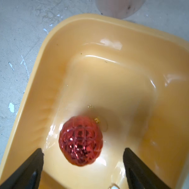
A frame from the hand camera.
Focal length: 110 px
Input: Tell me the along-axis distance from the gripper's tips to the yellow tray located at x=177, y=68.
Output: ~46 mm
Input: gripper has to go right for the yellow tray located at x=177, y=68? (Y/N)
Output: Y
